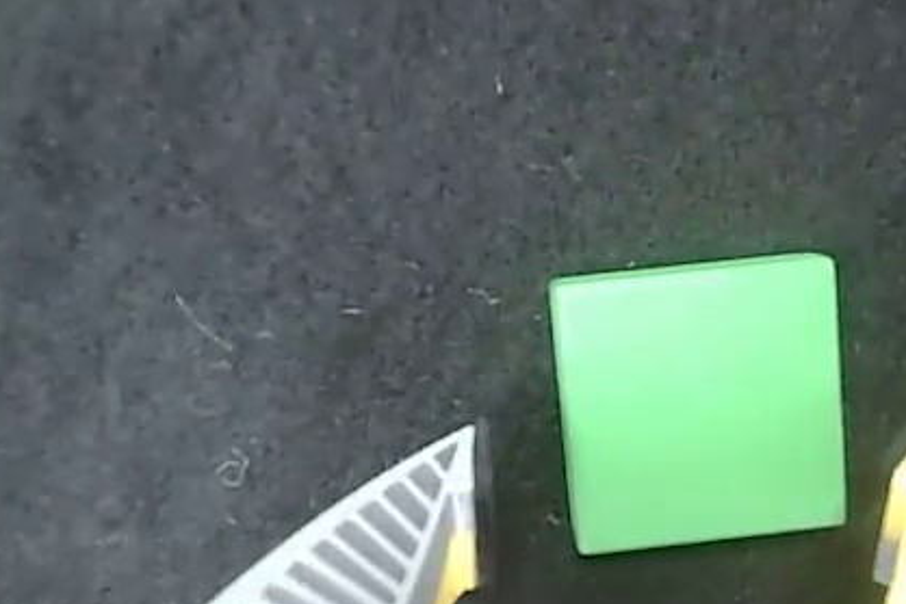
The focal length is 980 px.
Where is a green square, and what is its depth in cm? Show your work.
Location: (696, 399)
Opposite edges: (559, 417), (841, 388)
Apparent size = sqrt((841 - 559)^2 + (417 - 388)^2) = 283 px
Actual size: about 3.8 cm
Distance = focal length * actual size / apparent size = 980 * 3.8 / 283 = 13.2 cm
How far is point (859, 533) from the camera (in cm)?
14.5
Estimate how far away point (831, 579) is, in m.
0.145
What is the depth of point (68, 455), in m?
0.136
